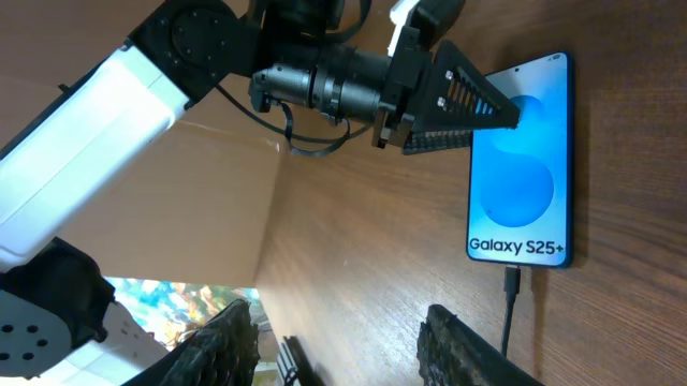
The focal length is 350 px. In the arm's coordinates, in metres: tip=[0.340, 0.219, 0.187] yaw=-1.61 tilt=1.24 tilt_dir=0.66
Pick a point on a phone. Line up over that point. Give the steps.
Phone: at (521, 160)
Going straight down, the gripper lands at: (675, 327)
Error right in the picture ≈ -0.057 m
Error up in the picture ≈ 0.121 m
Picture right, in the arm's axes = (cos(yaw), sin(yaw)) = (cos(-1.61), sin(-1.61)) = (-0.039, -0.999)
Picture up, in the arm's axes = (-sin(yaw), cos(yaw)) = (0.999, -0.039)
Move = error right · picture right + error up · picture up = -0.057 · (-0.039, -0.999) + 0.121 · (0.999, -0.039) = (0.123, 0.052) m
New position = tip + move = (0.340, 0.219) + (0.123, 0.052) = (0.463, 0.271) m
Length of the move = √(0.123² + 0.052²) = 0.134 m
Lined up already (within 0.02 m)? 0.134 ≥ 0.02, so no
